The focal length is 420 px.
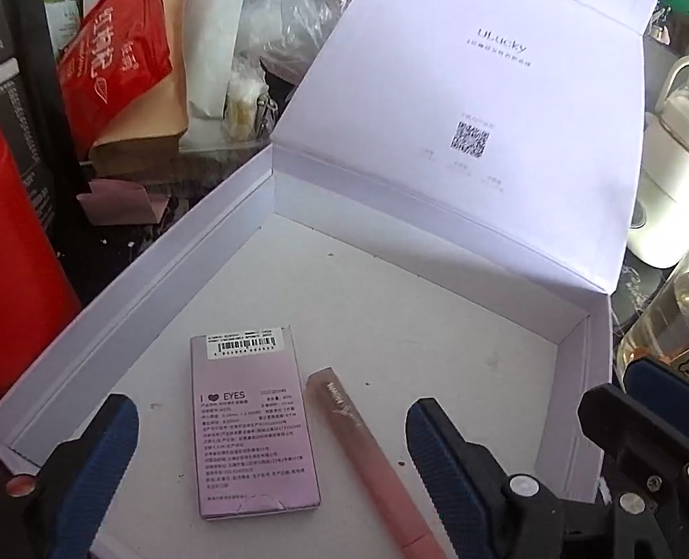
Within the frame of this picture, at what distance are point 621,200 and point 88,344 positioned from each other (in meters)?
0.298

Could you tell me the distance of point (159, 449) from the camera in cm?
17.0

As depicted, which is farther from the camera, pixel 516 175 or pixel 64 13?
pixel 64 13

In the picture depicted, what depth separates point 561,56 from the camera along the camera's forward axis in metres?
0.233

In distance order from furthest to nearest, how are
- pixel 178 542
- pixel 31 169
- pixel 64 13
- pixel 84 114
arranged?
pixel 64 13
pixel 84 114
pixel 31 169
pixel 178 542

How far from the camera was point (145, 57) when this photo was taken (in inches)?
7.50

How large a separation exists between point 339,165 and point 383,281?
0.075 m

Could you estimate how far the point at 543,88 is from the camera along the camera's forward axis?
0.752ft

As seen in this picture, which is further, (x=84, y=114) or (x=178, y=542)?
(x=84, y=114)

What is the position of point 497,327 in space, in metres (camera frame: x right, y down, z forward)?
(0.096, 0.029, 0.248)

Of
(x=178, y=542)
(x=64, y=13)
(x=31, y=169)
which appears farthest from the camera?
(x=64, y=13)

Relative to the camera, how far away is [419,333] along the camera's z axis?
0.776 ft

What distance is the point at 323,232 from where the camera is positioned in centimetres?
27.4

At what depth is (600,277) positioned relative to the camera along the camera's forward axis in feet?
0.678

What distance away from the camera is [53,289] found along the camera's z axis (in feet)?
0.478

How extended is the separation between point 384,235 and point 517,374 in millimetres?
116

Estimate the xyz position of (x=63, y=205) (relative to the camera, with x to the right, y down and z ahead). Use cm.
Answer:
(-17.9, -5.0, 22.3)

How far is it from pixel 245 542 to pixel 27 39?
0.896 feet

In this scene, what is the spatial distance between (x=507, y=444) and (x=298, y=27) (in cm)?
28.2

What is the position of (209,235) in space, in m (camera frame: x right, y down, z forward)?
(-0.072, -0.024, 0.217)

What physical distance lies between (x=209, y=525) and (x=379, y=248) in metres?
0.185

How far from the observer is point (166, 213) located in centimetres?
27.2

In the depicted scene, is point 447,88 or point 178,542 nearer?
point 178,542
